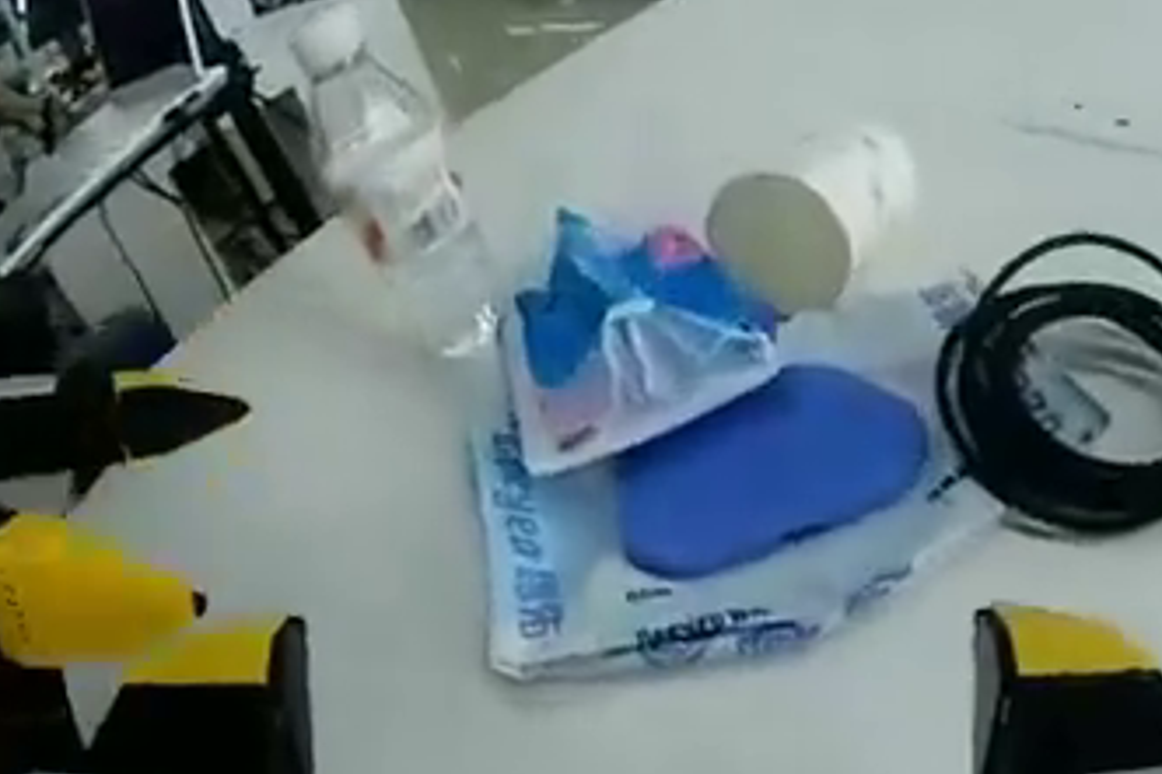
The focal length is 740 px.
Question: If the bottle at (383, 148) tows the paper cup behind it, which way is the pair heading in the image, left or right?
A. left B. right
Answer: A. left

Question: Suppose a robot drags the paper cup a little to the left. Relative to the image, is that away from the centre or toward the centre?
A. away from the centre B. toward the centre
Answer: B. toward the centre

